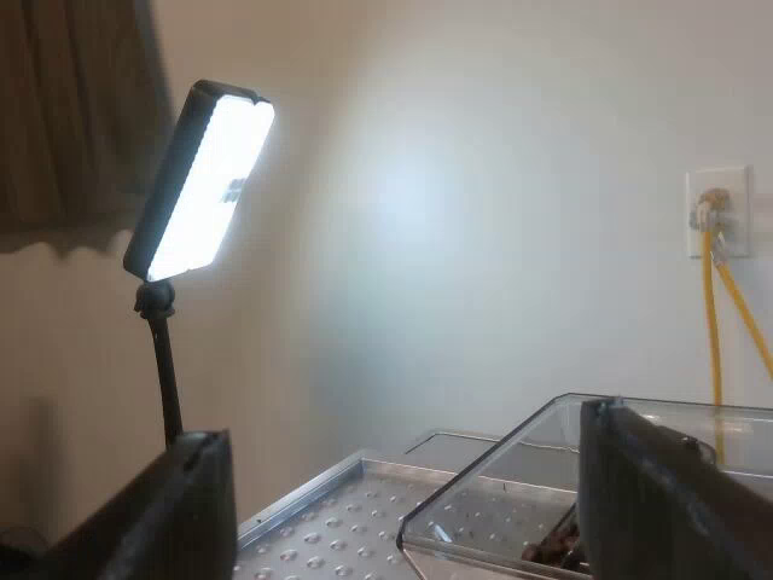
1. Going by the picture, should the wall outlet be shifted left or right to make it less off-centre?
left
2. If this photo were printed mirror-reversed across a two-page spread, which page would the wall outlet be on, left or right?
left
